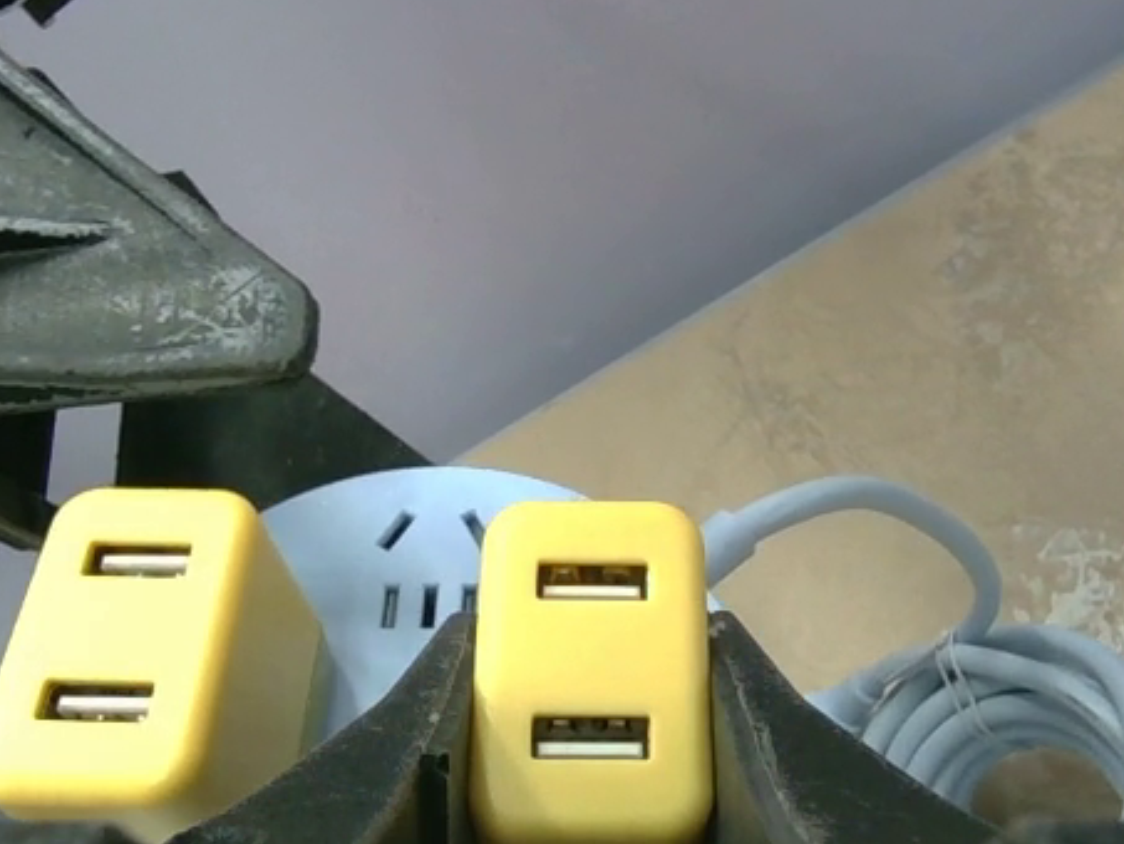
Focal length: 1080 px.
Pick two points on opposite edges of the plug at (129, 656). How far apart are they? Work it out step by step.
Real size ~ 4.1 cm
Edges: (18, 618), (316, 722)
Size in the image = sqrt((316 - 18)**2 + (722 - 618)**2) = 316 px
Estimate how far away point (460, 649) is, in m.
0.123
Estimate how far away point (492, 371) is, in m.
0.575
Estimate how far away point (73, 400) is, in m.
0.147
